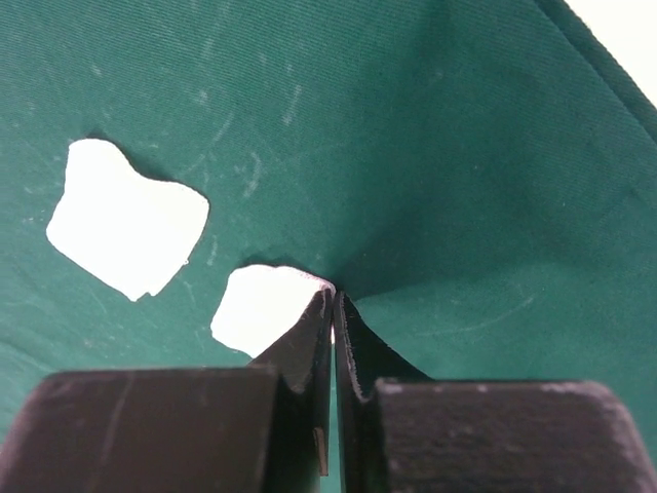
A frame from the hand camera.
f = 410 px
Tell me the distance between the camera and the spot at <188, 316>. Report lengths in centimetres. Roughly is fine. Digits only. 18
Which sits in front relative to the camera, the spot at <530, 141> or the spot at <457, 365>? spot at <530, 141>
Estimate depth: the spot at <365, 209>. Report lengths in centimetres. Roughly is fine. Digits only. 12
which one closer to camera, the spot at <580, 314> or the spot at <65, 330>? spot at <580, 314>
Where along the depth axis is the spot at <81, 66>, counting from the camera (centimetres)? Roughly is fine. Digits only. 11
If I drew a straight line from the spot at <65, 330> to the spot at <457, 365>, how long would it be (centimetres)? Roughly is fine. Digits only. 20
